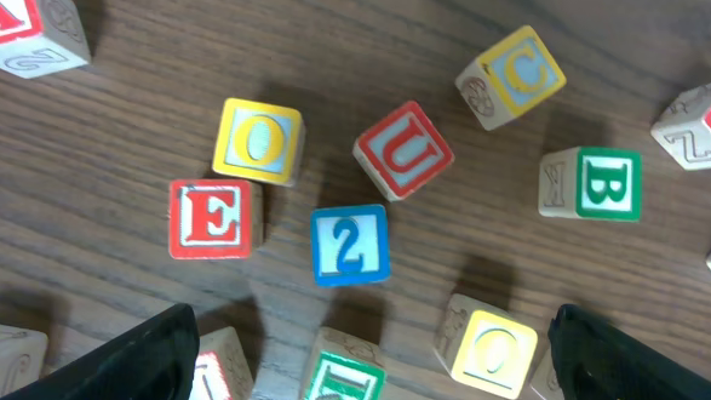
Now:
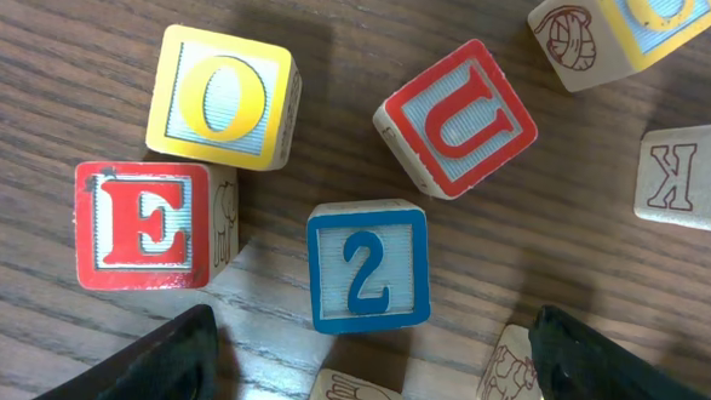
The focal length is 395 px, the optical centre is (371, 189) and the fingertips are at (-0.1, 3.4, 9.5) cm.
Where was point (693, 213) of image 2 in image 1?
[565, 207]
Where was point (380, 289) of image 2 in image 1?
[357, 256]
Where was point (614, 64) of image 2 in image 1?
[502, 113]
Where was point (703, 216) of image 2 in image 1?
[569, 208]
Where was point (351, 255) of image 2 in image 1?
[338, 235]
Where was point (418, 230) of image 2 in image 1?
[380, 219]
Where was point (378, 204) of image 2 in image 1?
[355, 204]
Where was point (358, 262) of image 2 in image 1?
[342, 239]
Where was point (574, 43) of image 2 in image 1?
[481, 99]
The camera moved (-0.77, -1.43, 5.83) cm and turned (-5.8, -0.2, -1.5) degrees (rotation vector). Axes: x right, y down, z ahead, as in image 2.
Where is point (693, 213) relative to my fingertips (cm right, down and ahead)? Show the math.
In image 1: (565, 207)
Lens distortion: small
Corrected for the turn = (565, 207) rotated by (5.8, 0.2, 1.5) degrees = (567, 172)
Disparity in x = 567 − 693 = -126 px
Pixels from centre = 567 − 371 = 196 px
Depth = (focal length × move right − pixels from centre × move ahead) / disparity = (395 × (-0.77) − 196 × 5.83) / (-126) = (-304.15 − 1142.68) / (-126) = -1446.83 / (-126) = 11.5 cm
Right of the camera = (x − centre x) × depth / focal length = (693 − 371) × 11.5 / 395 = 9.4 cm
Down from the camera = (y − centre y) × depth / focal length = (213 − 189) × 11.5 / 395 = 0.7 cm
From the fingertips = (right, down, depth) − fingertips = (9.4, 0.7, 11.5) − (-0.1, 3.4, 9.5) = (9.5, -2.7, 2.0) cm
Is that point where the fingertips would close? no
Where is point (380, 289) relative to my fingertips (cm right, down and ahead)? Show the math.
In image 1: (357, 256)
Lens distortion: small
Corrected for the turn = (357, 256) rotated by (5.8, 0.2, 1.5) degrees = (357, 215)
Disparity in y = 215 − 289 = -74 px
Pixels from centre = 215 − 189 = 26 px
Depth = (focal length × move down − pixels from centre × move ahead) / disparity = (395 × (-1.43) − 26 × 5.83) / (-74) = (-564.85 − 151.58) / (-74) = -716.43 / (-74) = 9.7 cm
Right of the camera = (x − centre x) × depth / focal length = (380 − 371) × 9.7 / 395 = 0.2 cm
Down from the camera = (y − centre y) × depth / focal length = (289 − 189) × 9.7 / 395 = 2.5 cm
From the fingertips = (right, down, depth) − fingertips = (0.2, 2.5, 9.7) − (-0.1, 3.4, 9.5) = (0.3, -0.9, 0.2) cm
Is that point where the fingertips would close? maybe
